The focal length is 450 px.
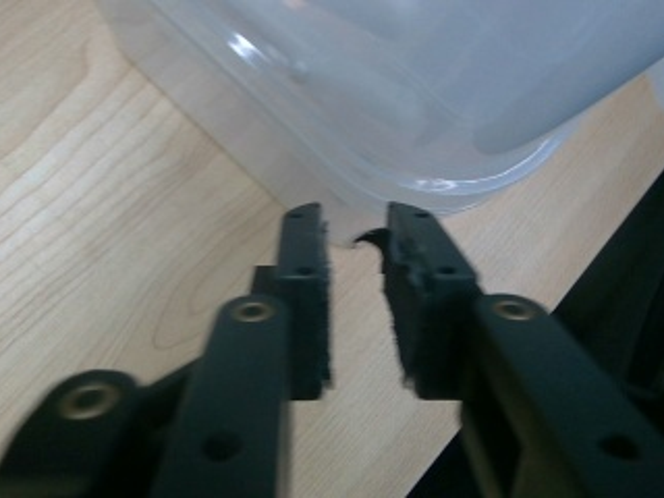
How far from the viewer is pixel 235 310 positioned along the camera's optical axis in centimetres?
7.5

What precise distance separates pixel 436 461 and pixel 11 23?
0.29m

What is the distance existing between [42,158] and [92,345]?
89 millimetres

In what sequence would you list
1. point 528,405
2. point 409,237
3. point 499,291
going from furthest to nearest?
point 499,291 → point 409,237 → point 528,405

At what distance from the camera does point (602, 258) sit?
0.26 meters

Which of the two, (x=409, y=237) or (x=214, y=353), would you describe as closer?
(x=214, y=353)

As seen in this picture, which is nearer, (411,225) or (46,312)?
(411,225)

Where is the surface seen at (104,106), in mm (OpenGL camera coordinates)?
(-108, 68, -209)

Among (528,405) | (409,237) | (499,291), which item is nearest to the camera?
(528,405)

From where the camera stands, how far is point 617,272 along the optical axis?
0.838ft

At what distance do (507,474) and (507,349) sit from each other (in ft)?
0.06

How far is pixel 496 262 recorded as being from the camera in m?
0.23

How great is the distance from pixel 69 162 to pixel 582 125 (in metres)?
0.26

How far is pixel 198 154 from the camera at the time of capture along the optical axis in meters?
0.21

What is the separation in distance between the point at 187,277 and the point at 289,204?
5.7 centimetres

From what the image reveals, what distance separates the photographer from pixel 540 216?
0.23 metres

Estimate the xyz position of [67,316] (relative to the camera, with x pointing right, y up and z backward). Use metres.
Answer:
(-0.117, -0.030, -0.195)

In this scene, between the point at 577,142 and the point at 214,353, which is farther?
the point at 577,142

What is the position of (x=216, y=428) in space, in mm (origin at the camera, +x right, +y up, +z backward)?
(-13, -21, -52)

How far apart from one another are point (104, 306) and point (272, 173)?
0.314 feet

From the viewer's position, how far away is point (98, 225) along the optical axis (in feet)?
0.66

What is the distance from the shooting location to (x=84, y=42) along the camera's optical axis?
0.21 m

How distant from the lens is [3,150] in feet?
0.66
